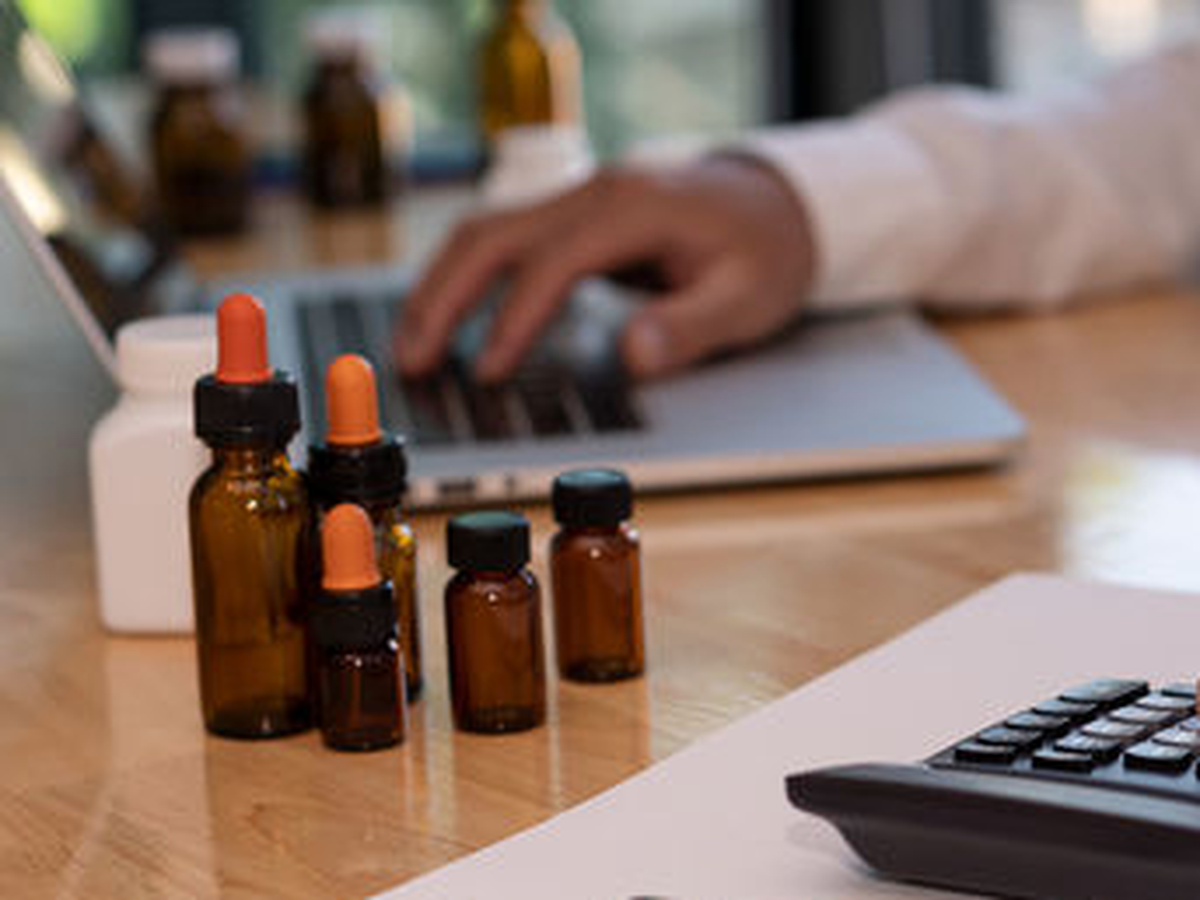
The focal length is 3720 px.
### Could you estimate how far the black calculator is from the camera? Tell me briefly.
It's about 88.3 centimetres away.

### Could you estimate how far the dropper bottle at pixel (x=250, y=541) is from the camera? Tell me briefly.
It's about 102.3 centimetres away.

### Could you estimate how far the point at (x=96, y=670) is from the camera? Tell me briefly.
It's about 109.7 centimetres away.

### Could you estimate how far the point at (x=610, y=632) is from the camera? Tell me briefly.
It's about 106.5 centimetres away.

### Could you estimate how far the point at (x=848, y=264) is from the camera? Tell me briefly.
It's about 147.5 centimetres away.

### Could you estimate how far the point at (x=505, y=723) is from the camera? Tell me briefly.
It's about 102.9 centimetres away.

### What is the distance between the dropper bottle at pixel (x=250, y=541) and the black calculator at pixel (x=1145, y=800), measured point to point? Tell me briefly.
roughly 28.1 centimetres

